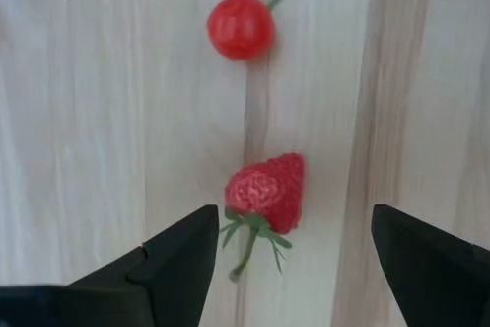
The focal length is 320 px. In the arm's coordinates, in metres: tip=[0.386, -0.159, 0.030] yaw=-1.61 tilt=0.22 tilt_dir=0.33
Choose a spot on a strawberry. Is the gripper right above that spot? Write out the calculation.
Strawberry: pixel (267, 195)
Where the gripper would land: (299, 211)
Error right in the picture ≈ -0.011 m
Error up in the picture ≈ 0.008 m
Picture right, in the arm's axes = (cos(yaw), sin(yaw)) = (cos(-1.61), sin(-1.61)) = (-0.039, -0.999)
Picture up, in the arm's axes = (-sin(yaw), cos(yaw)) = (0.999, -0.039)
Move = error right × picture right + error up × picture up = -0.011 × (-0.039, -0.999) + 0.008 × (0.999, -0.039) = (0.008, 0.011) m
Target = tip + move = (0.386, -0.159) + (0.008, 0.011) = (0.394, -0.148) m
Length of the move = √(0.008² + 0.011²) = 0.014 m
Lined up (within 0.02 m)? 0.014 < 0.02, so yes
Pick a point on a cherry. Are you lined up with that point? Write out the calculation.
Cherry: pixel (241, 27)
Where the gripper would land: (299, 211)
Error right in the picture ≈ -0.022 m
Error up in the picture ≈ 0.068 m
Picture right, in the arm's axes = (cos(yaw), sin(yaw)) = (cos(-1.61), sin(-1.61)) = (-0.039, -0.999)
Picture up, in the arm's axes = (-sin(yaw), cos(yaw)) = (0.999, -0.039)
Move = error right × picture right + error up × picture up = -0.022 × (-0.039, -0.999) + 0.068 × (0.999, -0.039) = (0.069, 0.019) m
Target = tip + move = (0.386, -0.159) + (0.069, 0.019) = (0.455, -0.140) m
Length of the move = √(0.069² + 0.019²) = 0.072 m
Lined up (within 0.02 m)? 0.072 ≥ 0.02, so no
